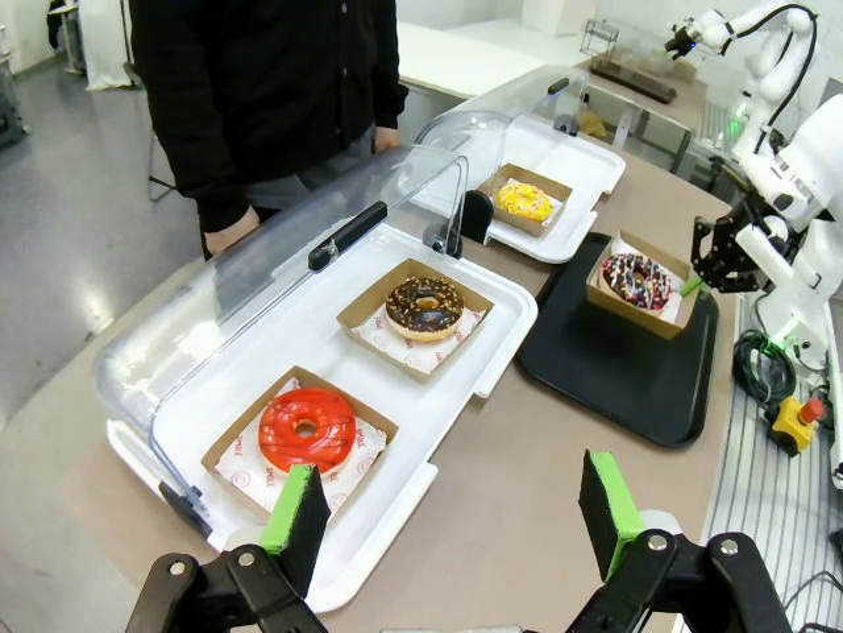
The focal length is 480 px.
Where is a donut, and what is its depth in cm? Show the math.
Location: (320, 412)
Edge pixels: (260, 428), (356, 431)
Apparent size = sqrt((356 - 260)**2 + (431 - 428)**2) = 96 px
Physical size ~ 9.2 cm
Distance from the camera = focal length * physical size / apparent size = 480 * 9.2 / 96 = 46.0 cm
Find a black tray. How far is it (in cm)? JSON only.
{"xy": [646, 381], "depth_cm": 56.2}
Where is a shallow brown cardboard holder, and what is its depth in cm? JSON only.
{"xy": [366, 303], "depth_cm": 55.9}
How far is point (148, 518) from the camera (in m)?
0.39
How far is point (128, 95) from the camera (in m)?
3.00
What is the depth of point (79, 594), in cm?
93.0
